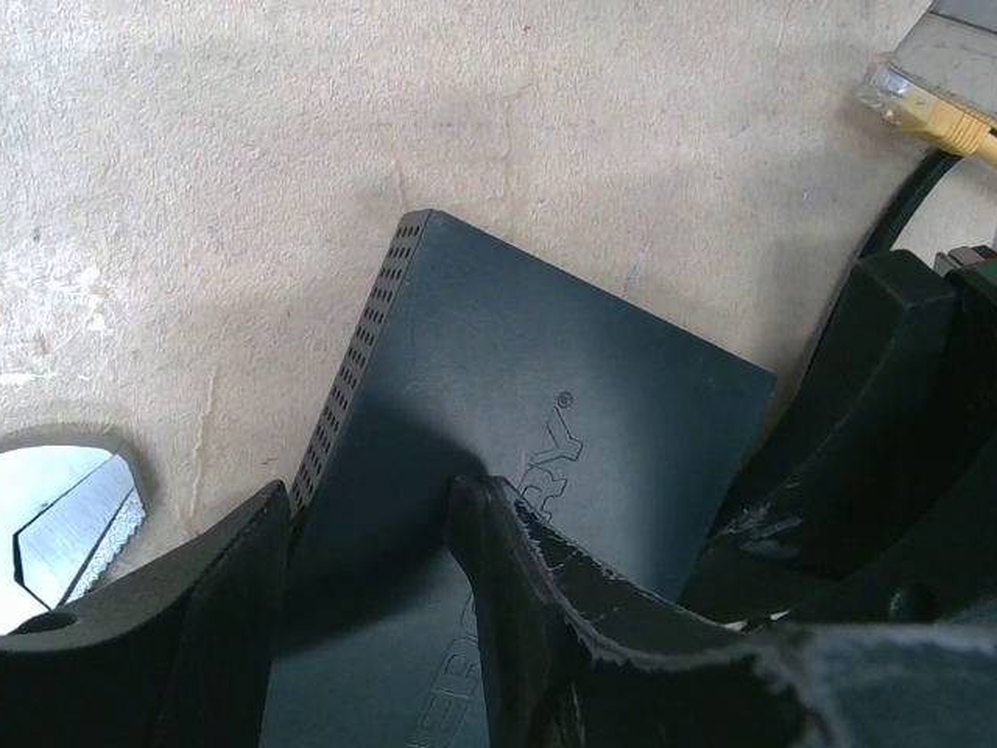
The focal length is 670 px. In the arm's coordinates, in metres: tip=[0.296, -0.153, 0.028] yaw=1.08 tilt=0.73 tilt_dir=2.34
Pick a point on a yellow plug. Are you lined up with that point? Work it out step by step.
Yellow plug: at (927, 117)
Where the gripper would land if it went straight down: (390, 489)
Offset right in the picture: about 0.151 m
Offset up in the picture: about 0.090 m
Picture right, in the arm's axes = (cos(yaw), sin(yaw)) = (cos(1.08), sin(1.08)) = (0.471, 0.882)
Picture up, in the arm's axes = (-sin(yaw), cos(yaw)) = (-0.882, 0.471)
Move = offset right * picture right + offset up * picture up = 0.151 * (0.471, 0.882) + 0.090 * (-0.882, 0.471) = (-0.008, 0.176) m
Goal = tip + move = (0.296, -0.153) + (-0.008, 0.176) = (0.288, 0.023) m
Length of the move = sqrt((-0.008)^2 + 0.176^2) = 0.176 m
Lined up (within 0.02 m)? 0.176 >= 0.02, so no
